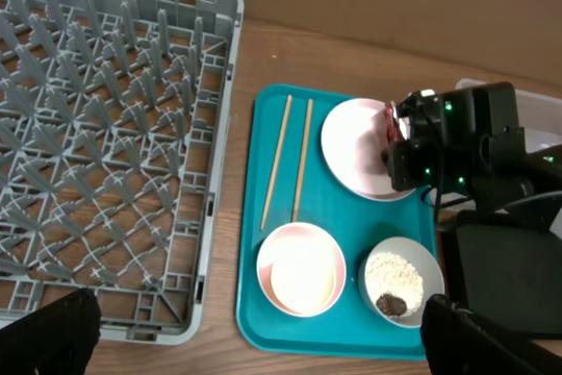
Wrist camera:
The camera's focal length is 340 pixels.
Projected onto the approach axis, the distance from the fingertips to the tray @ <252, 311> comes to 26.2 centimeters.
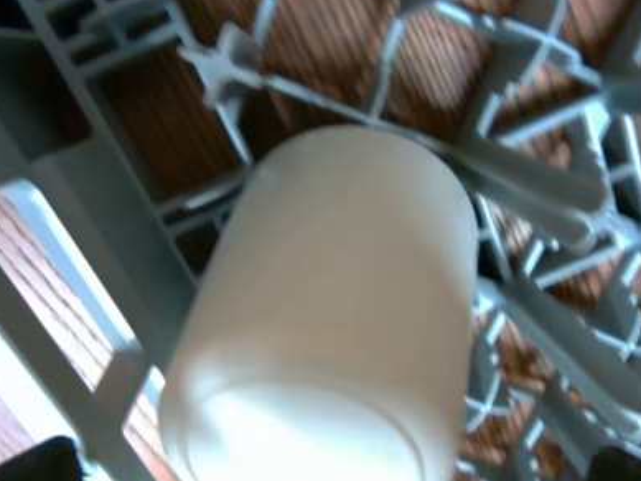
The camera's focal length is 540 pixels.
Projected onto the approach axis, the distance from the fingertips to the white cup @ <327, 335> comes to 0.6 centimeters.
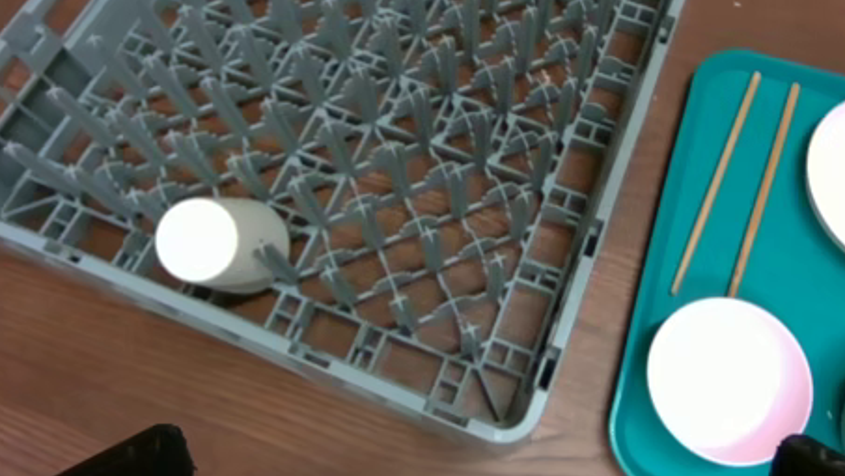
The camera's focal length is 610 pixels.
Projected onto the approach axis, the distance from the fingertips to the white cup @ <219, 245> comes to 29.2 centimeters.
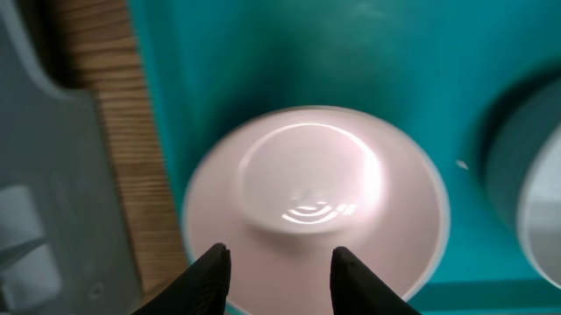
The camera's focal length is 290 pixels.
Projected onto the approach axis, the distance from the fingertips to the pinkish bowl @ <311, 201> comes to 7.3 centimeters.
